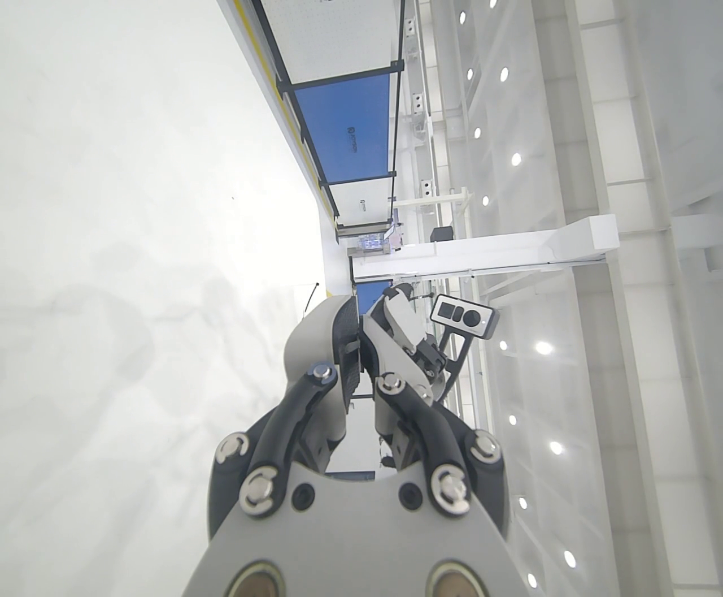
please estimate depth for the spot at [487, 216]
roughly 364.7 centimetres
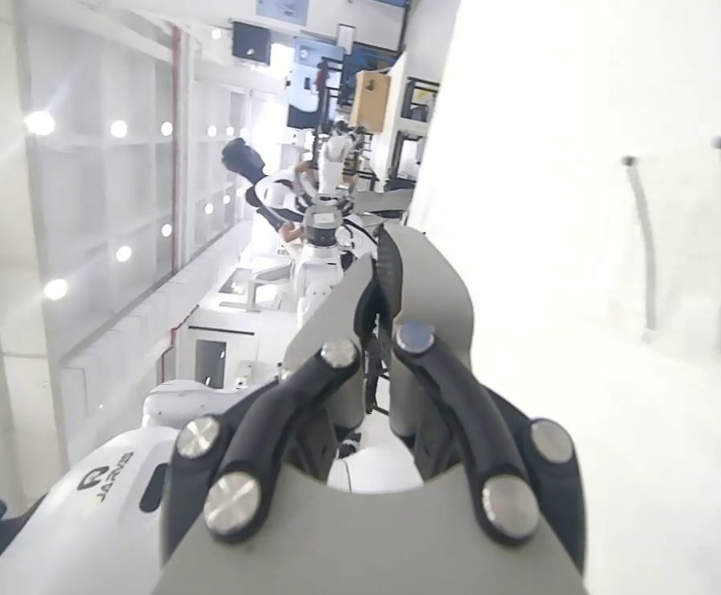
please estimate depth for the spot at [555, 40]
roughly 31.8 centimetres
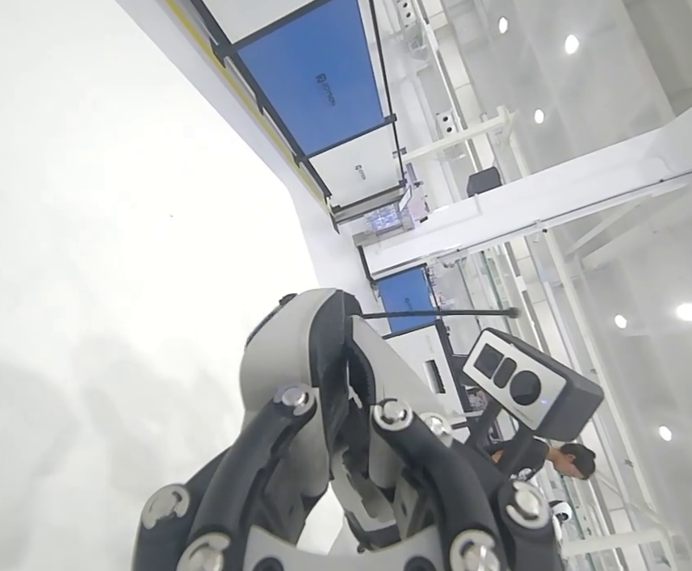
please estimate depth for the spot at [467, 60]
roughly 432.8 centimetres
